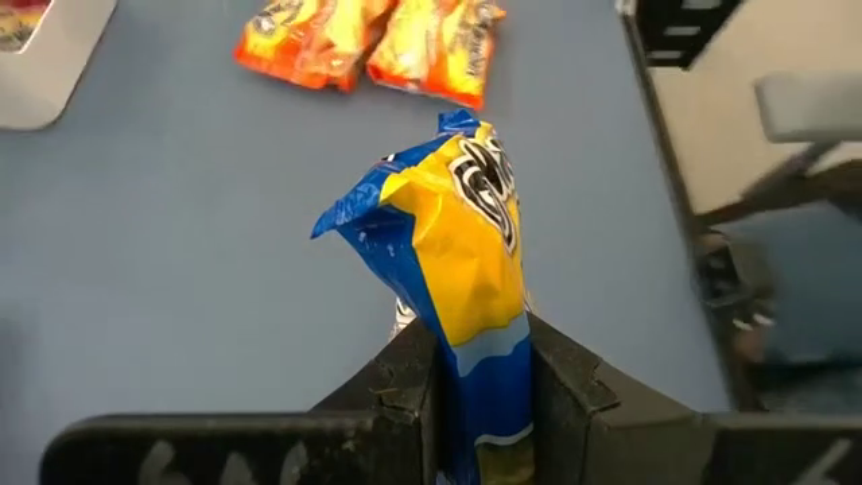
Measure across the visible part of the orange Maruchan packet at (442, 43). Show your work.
True span ≈ 10.2 cm
Edge pixels: (386, 29), (490, 56)
Span in the image = √((490 - 386)² + (56 - 29)²) = 107 px
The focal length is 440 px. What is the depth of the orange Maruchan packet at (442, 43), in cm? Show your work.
Distance from the camera = focal length · true span / span in the image = 440 · 10.2 / 107 = 41.9 cm
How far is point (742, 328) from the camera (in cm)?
33.2
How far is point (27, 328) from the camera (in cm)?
32.2
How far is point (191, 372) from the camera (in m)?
0.317
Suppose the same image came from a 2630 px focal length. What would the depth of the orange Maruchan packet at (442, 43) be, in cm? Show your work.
Distance from the camera = focal length · true span / span in the image = 2630 · 10.2 / 107 = 250.7 cm
